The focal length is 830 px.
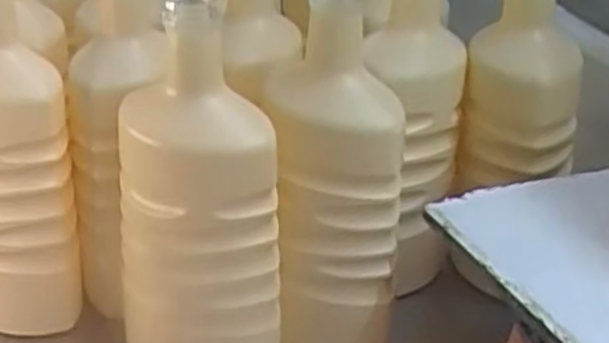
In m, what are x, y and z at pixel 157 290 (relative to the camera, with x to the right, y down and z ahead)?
(-0.084, 0.068, 0.471)

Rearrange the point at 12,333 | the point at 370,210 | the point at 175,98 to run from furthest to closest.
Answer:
the point at 12,333, the point at 370,210, the point at 175,98

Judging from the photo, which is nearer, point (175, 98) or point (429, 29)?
point (175, 98)

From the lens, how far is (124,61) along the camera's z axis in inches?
19.85

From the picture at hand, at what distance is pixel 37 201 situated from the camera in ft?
1.60

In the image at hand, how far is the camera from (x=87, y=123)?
0.49 metres

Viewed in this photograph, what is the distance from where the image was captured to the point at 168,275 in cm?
46.2

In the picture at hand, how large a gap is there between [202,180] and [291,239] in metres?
0.08

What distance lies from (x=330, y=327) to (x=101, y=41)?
0.23m

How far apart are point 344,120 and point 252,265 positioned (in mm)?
94

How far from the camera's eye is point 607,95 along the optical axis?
1.853ft

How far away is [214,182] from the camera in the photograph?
430mm

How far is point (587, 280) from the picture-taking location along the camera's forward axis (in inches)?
17.14

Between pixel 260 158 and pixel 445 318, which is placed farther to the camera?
pixel 445 318

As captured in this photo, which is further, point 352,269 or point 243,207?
point 352,269

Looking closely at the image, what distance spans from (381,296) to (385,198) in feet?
0.21

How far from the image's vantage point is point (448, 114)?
0.54 m

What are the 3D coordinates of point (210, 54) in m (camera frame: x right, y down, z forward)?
(-0.050, -0.062, 0.433)

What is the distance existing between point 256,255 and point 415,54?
16.7cm

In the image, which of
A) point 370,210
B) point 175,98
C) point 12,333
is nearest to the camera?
point 175,98

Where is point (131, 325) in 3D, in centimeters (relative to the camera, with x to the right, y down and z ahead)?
(-10.4, 9.2, 49.5)

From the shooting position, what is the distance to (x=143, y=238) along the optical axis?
463mm

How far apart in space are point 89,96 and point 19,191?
0.231 feet
